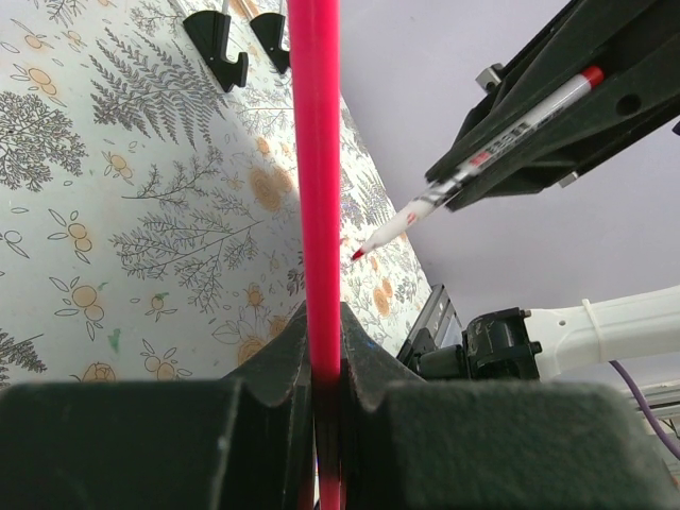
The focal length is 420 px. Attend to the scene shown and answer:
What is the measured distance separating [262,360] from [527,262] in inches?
28.87

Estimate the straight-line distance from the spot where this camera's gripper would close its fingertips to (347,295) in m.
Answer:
0.313

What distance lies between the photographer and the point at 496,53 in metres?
0.663

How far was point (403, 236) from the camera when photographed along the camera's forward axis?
2.345ft

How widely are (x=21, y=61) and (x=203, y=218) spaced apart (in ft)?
0.452

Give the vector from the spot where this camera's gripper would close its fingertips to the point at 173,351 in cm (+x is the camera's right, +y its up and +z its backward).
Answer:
(-9.2, -3.6, -9.6)

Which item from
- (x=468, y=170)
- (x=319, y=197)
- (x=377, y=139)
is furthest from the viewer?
(x=377, y=139)

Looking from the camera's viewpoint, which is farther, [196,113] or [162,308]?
[196,113]

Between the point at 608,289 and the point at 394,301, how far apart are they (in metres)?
0.398

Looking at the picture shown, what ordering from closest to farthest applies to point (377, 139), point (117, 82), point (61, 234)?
point (61, 234) < point (117, 82) < point (377, 139)

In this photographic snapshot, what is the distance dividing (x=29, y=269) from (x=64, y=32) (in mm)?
167

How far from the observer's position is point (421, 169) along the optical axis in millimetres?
752

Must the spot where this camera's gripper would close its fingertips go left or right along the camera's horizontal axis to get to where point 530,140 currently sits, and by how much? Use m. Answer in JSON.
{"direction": "right", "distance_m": 0.086}

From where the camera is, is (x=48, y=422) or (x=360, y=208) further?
(x=360, y=208)

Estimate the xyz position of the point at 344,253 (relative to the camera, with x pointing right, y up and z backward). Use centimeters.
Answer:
(1.6, 0.7, -49.6)

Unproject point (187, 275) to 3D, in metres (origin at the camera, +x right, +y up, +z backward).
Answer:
(-0.096, -0.011, -0.276)

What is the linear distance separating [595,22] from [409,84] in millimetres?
592

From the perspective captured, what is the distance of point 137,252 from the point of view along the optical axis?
250 millimetres

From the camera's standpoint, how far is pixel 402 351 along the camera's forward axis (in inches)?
20.83

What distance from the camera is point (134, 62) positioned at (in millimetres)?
309

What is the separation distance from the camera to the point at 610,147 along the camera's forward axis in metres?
0.209

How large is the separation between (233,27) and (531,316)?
46.7 centimetres

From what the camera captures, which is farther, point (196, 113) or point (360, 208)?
point (360, 208)

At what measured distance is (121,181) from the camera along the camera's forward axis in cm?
25.9

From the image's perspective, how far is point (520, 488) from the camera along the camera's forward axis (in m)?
0.029

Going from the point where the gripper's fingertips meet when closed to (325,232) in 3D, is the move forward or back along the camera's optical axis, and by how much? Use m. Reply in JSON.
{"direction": "back", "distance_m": 0.081}

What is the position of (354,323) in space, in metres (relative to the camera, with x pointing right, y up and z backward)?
(0.006, -0.018, -0.117)
